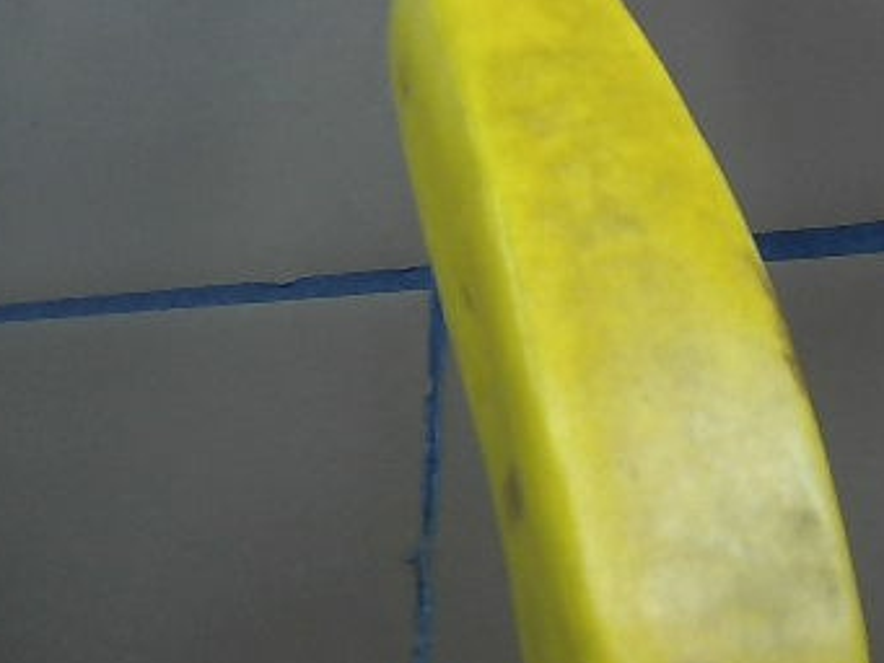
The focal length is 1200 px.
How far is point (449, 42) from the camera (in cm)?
15.4
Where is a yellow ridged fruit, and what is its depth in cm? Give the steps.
Pixel: (641, 405)
Edges: (472, 407), (786, 339)
Span in the image = √((786 - 472)² + (407 - 339)²) = 321 px
Actual span ≈ 3.7 cm
Distance from the camera = focal length × actual span / span in the image = 1200 × 3.7 / 321 = 13.8 cm
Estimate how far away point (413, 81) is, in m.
0.16
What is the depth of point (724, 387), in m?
0.13
